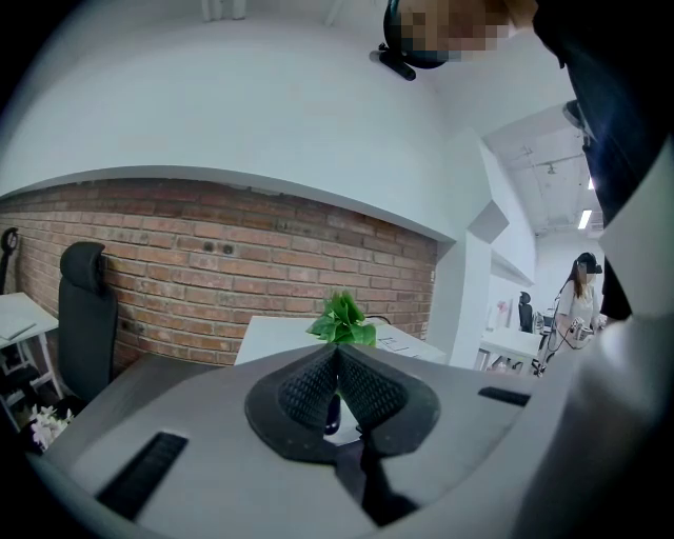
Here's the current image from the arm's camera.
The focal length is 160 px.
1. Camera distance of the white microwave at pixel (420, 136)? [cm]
not in view
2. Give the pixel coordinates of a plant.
(341, 319)
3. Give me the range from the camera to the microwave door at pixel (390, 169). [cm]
no microwave door in this image
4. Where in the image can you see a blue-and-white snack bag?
not in frame
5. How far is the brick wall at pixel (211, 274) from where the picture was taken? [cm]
46.4
